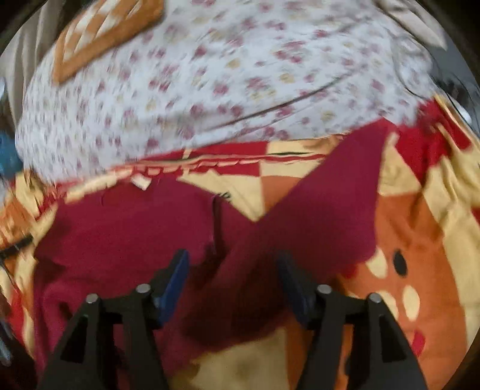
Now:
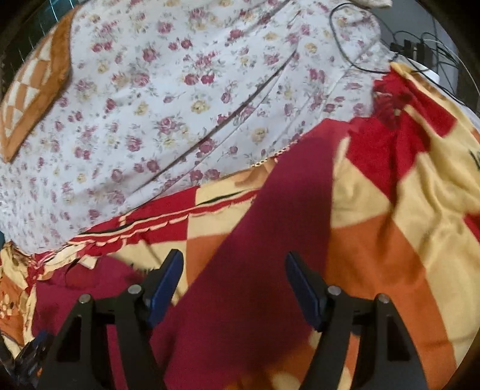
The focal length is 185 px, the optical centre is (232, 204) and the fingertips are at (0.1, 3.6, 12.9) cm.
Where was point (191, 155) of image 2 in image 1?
[270, 113]
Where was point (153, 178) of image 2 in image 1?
[230, 123]
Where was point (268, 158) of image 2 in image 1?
[331, 135]
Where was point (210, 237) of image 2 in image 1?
[282, 177]
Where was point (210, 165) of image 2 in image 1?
[283, 126]
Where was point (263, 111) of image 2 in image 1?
[334, 98]
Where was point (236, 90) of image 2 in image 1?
[317, 76]
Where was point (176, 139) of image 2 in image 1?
[262, 96]
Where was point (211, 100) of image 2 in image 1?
[297, 77]
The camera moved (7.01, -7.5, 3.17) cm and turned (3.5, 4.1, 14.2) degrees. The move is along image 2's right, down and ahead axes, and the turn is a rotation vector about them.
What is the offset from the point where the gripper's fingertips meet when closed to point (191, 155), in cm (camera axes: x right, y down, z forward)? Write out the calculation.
In image 1: (270, 113)
Lens distortion: too large to triangulate
Depth by eye ~ 27.0 cm
Right of the camera ~ -6.2 cm
Down from the camera ~ -7.5 cm
Offset = (right, down, depth) - fingertips = (-6.2, -7.5, 27.0) - (0.1, 3.6, 12.9) = (-6.3, -11.1, 14.1) cm
Between the fingers? no
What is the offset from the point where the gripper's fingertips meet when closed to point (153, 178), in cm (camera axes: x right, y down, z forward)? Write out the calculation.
In image 1: (230, 123)
Lens distortion: too large to triangulate
Depth by eye ~ 27.9 cm
Right of the camera ~ -12.8 cm
Down from the camera ~ -4.3 cm
Offset = (right, down, depth) - fingertips = (-12.8, -4.3, 27.9) - (0.1, 3.6, 12.9) = (-12.9, -7.9, 15.0) cm
Between the fingers? no
